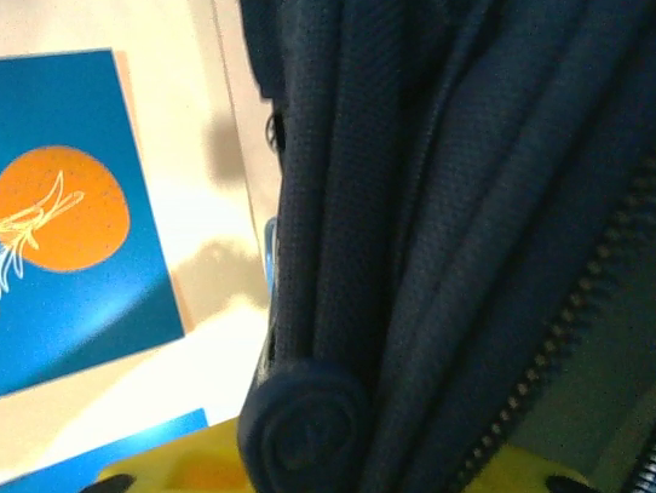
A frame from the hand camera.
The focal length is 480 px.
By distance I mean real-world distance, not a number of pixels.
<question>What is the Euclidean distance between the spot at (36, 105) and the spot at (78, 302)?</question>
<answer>257 mm</answer>
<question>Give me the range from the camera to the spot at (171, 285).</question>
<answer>702 mm</answer>
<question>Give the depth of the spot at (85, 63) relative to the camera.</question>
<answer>597 mm</answer>
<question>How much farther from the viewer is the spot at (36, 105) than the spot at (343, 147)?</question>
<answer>523 mm</answer>
